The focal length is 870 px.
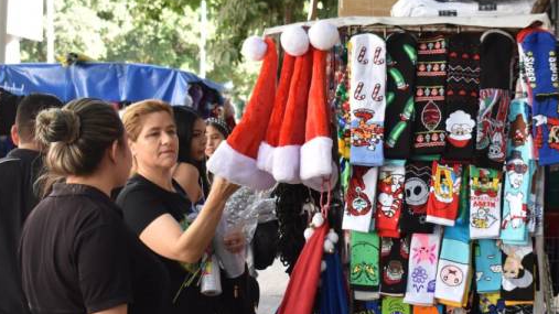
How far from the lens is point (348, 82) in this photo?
13.4 feet

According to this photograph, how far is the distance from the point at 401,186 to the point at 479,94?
1.84 ft

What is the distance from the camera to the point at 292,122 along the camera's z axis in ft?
13.0

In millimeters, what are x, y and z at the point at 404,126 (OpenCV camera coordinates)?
(579, -144, 4024)

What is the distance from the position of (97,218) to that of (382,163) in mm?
1594

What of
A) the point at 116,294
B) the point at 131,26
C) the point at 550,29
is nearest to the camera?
the point at 116,294

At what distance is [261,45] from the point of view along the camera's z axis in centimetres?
414

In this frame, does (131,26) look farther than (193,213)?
Yes

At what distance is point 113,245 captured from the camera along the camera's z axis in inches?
109

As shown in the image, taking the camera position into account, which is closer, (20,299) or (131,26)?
(20,299)

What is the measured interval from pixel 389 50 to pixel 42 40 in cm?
3219

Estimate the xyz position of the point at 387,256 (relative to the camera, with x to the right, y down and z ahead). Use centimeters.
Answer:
(51, 47, 409)

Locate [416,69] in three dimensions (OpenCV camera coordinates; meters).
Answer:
(0.64, -0.41, 4.07)

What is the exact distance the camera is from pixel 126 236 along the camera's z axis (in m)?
2.85

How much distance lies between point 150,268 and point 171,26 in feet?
114

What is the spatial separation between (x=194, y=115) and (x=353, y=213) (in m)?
1.42

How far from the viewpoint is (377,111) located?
400cm

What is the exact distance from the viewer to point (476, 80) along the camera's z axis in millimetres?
4020

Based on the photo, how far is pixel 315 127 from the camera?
3.93 m

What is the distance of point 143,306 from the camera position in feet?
9.91

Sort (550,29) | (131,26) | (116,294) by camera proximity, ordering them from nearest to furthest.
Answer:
(116,294)
(550,29)
(131,26)

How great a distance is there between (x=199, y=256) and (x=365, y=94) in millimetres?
1130

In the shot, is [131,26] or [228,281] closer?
[228,281]
